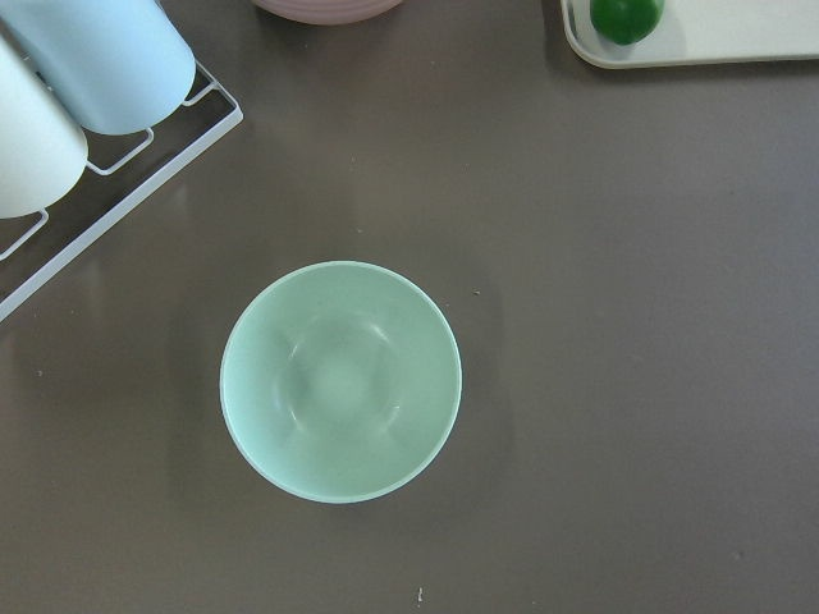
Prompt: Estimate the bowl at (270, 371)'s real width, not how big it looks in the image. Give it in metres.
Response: About 0.134 metres.

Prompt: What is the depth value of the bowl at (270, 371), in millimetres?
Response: About 368 millimetres.

